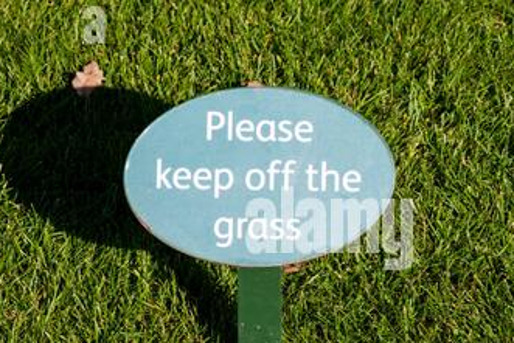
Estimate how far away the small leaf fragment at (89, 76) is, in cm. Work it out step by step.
Endpoints: (73, 88), (102, 69)
Physical size ≈ 10.4 cm
Apparent size = √((102 − 73)² + (88 − 69)²) = 35 px
Focal length ≈ 1190 px
Depth = focal length × physical size / apparent size = 1190 × 10.4 / 35 = 353.6 cm
